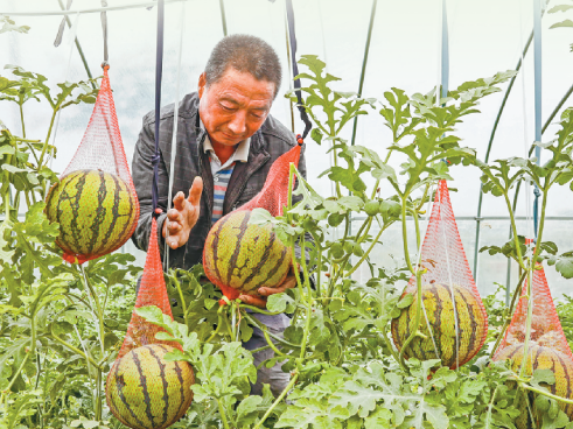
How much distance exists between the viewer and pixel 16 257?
5.20 ft

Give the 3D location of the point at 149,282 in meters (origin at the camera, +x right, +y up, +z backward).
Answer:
(-0.36, -0.18, -1.37)

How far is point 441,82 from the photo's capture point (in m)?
1.39

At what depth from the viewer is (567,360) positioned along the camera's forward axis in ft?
4.31

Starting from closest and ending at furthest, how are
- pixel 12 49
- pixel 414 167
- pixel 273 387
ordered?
pixel 414 167
pixel 273 387
pixel 12 49

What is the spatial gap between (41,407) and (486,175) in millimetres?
1871

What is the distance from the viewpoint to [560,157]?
1300 mm

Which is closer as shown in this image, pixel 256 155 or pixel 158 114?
pixel 158 114

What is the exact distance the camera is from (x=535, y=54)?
1363 millimetres

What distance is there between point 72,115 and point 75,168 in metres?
3.90

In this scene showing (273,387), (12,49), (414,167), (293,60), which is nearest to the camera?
(414,167)

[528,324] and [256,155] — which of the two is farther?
[256,155]

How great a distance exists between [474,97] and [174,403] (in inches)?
39.6

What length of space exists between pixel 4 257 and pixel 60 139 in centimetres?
443

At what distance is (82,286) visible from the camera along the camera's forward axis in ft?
5.24

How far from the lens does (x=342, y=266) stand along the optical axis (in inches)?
58.4

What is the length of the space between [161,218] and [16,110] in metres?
4.22

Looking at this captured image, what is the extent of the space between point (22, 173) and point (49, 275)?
0.96 feet

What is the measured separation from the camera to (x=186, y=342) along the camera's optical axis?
122cm

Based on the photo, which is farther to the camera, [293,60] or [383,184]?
[383,184]

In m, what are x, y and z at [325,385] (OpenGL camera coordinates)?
(0.09, -0.38, -1.17)

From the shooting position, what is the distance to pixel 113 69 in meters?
4.76

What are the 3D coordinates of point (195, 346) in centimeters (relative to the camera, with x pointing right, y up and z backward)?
(-21, -31, -122)
